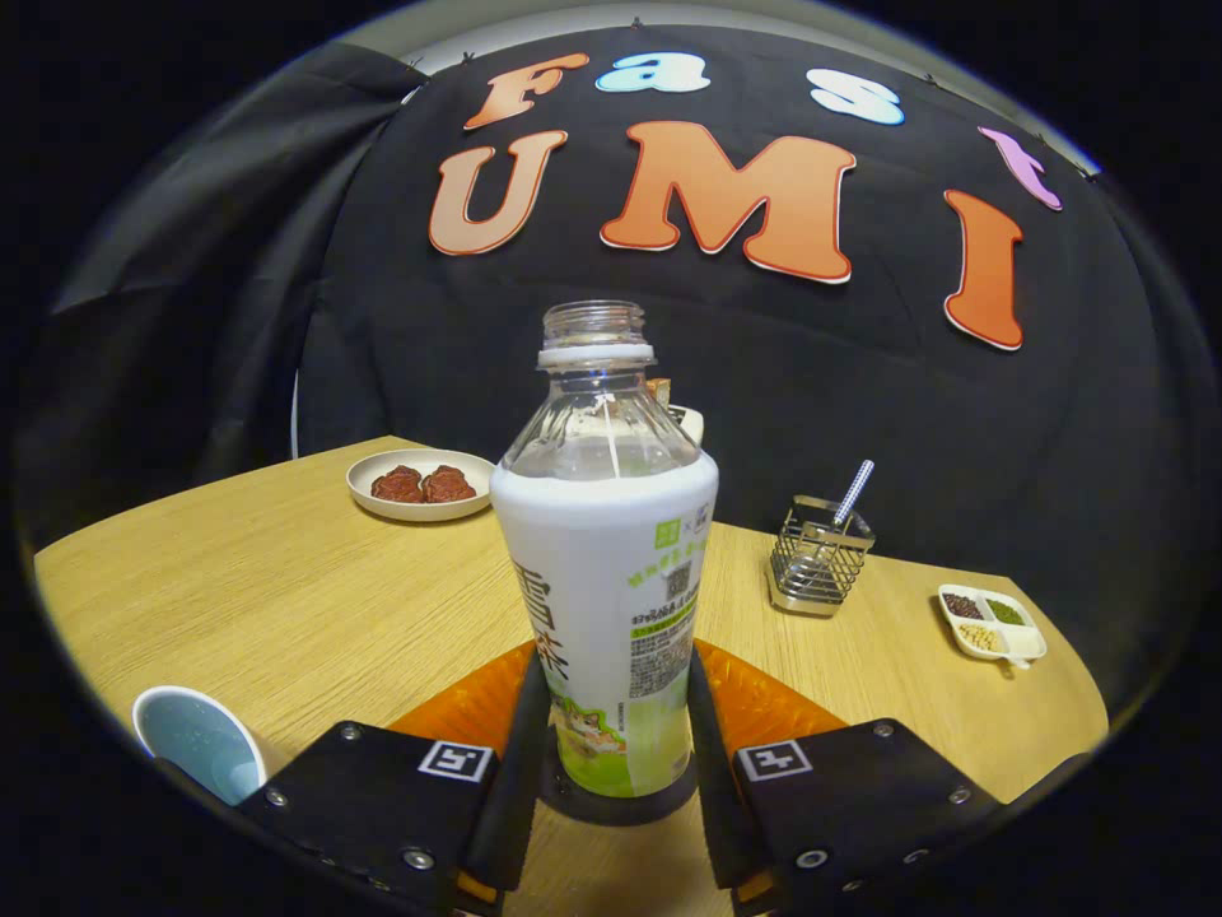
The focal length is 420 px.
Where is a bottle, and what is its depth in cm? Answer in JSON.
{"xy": [610, 562], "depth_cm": 8.4}
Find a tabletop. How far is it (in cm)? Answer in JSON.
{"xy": [304, 599], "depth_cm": 20.1}
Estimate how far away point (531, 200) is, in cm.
45.7
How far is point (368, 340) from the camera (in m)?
0.618
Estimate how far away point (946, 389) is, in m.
0.366
